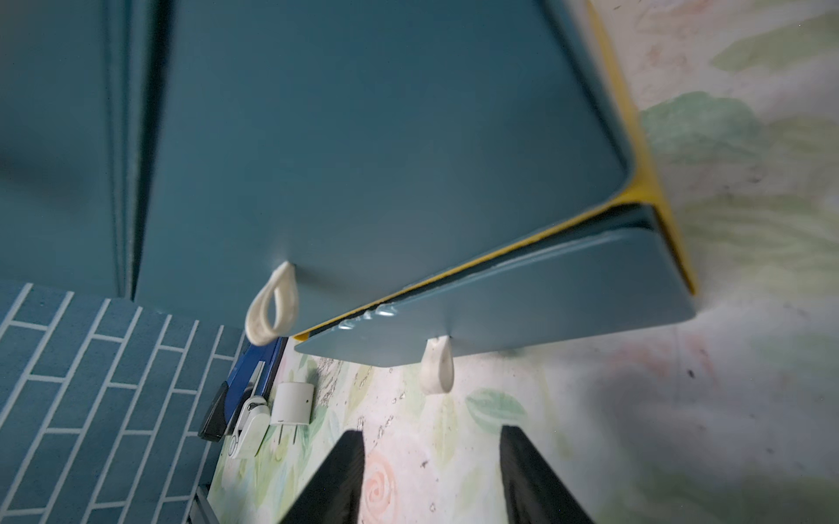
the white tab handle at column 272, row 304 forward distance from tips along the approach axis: 1cm.
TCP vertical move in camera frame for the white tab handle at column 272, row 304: Up.
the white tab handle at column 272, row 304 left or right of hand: Left.
